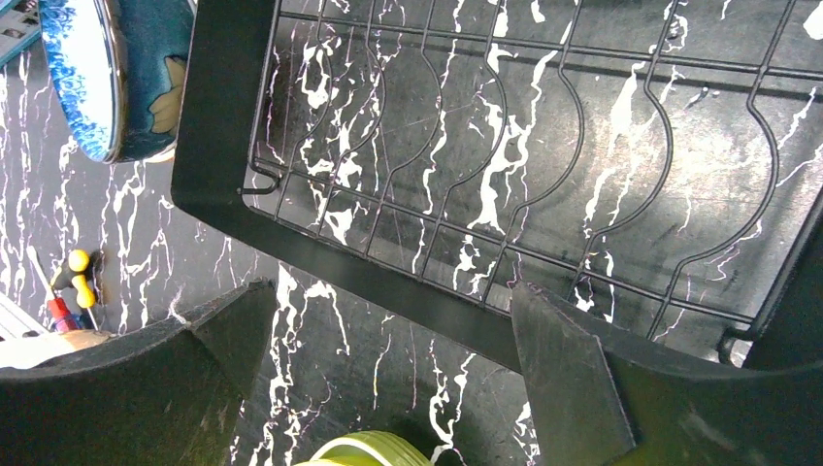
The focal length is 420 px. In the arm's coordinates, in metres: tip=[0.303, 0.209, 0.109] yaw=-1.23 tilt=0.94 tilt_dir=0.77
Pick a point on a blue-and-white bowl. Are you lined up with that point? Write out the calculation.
Blue-and-white bowl: at (115, 41)
Where the gripper would land if lowered vertically: (480, 261)
Offset right in the picture ≈ -0.140 m
Offset up in the picture ≈ 0.108 m
Picture right, in the arm's axes = (cos(yaw), sin(yaw)) = (cos(-1.23), sin(-1.23)) = (0.334, -0.942)
Picture up, in the arm's axes = (-sin(yaw), cos(yaw)) = (0.942, 0.334)
Move = offset right × picture right + offset up × picture up = -0.140 × (0.334, -0.942) + 0.108 × (0.942, 0.334) = (0.055, 0.168) m
New position = tip + move = (0.303, 0.209) + (0.055, 0.168) = (0.358, 0.377) m
Length of the move = √(0.055² + 0.168²) = 0.177 m
Lined up (within 0.02 m)? 0.177 ≥ 0.02, so no
